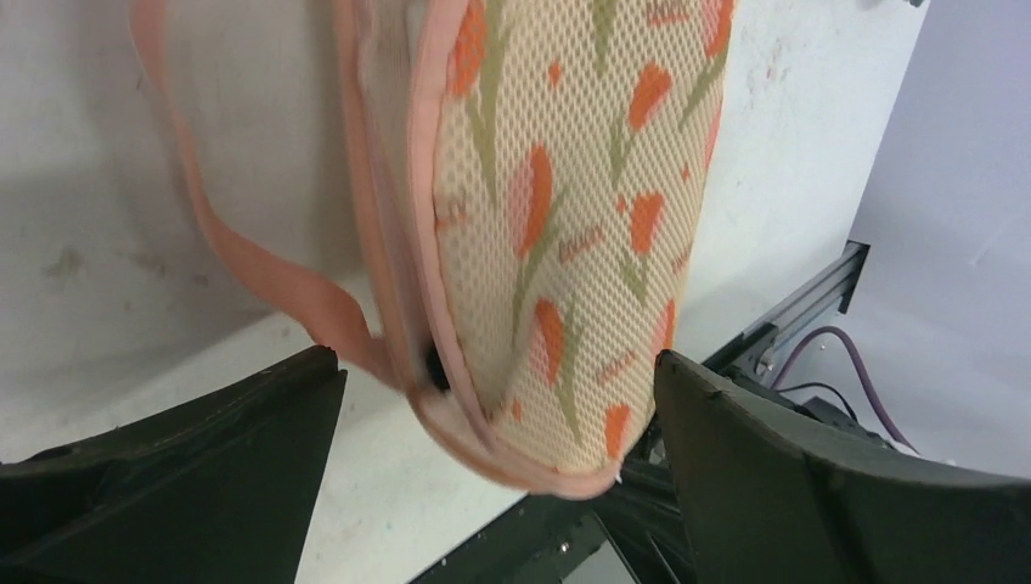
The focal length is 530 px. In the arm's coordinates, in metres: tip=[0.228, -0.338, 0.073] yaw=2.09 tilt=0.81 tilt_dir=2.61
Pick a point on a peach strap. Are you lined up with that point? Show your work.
Peach strap: at (302, 292)
Spot straight below the gripper: (493, 357)
Offset right in the image ≈ -0.030 m
Offset up in the image ≈ 0.008 m
Image right, in the arm's axes = (cos(yaw), sin(yaw)) = (cos(2.09), sin(2.09)) = (-0.496, 0.868)
Image up, in the arm's axes = (-sin(yaw), cos(yaw)) = (-0.868, -0.496)
Move = offset right × image right + offset up × image up = -0.030 × (-0.496, 0.868) + 0.008 × (-0.868, -0.496) = (0.008, -0.030) m
New position = tip + move = (0.228, -0.338) + (0.008, -0.030) = (0.236, -0.368) m
Distance to move = √(0.008² + (-0.030)²) = 0.031 m
Lined up (within 0.02 m)? 0.031 ≥ 0.02, so no
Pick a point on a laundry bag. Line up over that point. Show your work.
Laundry bag: at (531, 106)
Spot straight below the gripper: (493, 357)
Offset right in the image ≈ 0.020 m
Offset up in the image ≈ 0.065 m
Image right, in the arm's axes = (cos(yaw), sin(yaw)) = (cos(2.09), sin(2.09)) = (-0.496, 0.868)
Image up, in the arm's axes = (-sin(yaw), cos(yaw)) = (-0.868, -0.496)
Move = offset right × image right + offset up × image up = 0.020 × (-0.496, 0.868) + 0.065 × (-0.868, -0.496) = (-0.066, -0.015) m
New position = tip + move = (0.228, -0.338) + (-0.066, -0.015) = (0.162, -0.353) m
Distance to move = √((-0.066)² + (-0.015)²) = 0.068 m
Lined up to begin with (within 0.02 m)? 0.068 ≥ 0.02, so no
